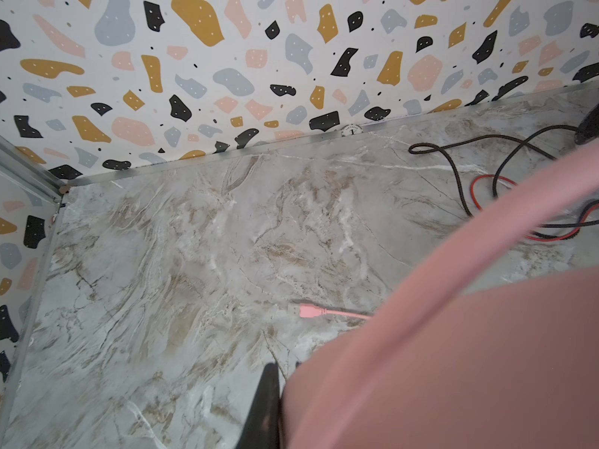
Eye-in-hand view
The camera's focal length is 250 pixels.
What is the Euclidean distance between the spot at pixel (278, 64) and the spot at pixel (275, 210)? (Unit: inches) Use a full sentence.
The vector from the spot at pixel (278, 64) to the spot at pixel (275, 210) has a length of 8.0 in.
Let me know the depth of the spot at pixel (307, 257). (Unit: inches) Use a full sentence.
Measured from the camera, the spot at pixel (307, 257) is 14.4 in away.
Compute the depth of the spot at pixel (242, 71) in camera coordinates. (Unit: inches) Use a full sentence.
Measured from the camera, the spot at pixel (242, 71) is 15.0 in away.
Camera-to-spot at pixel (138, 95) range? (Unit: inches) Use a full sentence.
The distance from the camera to the spot at pixel (138, 95) is 14.9 in.
